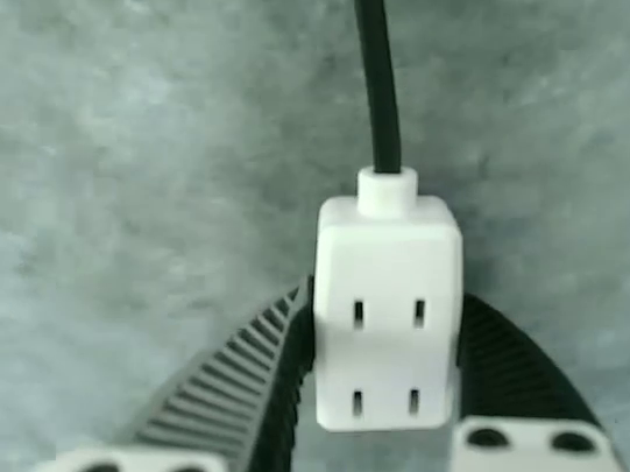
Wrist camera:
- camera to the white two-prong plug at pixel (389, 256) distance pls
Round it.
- Depth: 9 centimetres.
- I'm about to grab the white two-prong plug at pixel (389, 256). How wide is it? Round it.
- That'd be about 3 centimetres.
